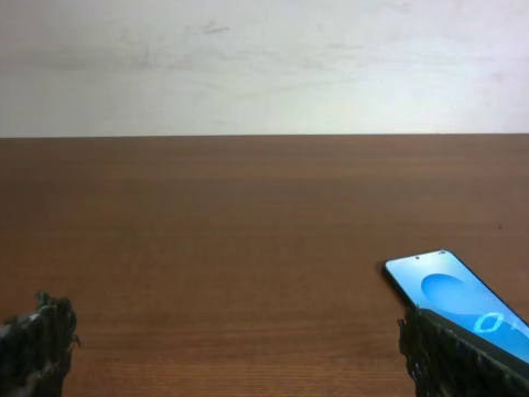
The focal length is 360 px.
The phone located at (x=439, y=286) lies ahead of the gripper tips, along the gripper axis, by 18.4 cm.
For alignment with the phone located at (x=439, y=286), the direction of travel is right.
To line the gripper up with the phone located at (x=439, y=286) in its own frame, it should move 17.5 cm right and 14.0 cm down.
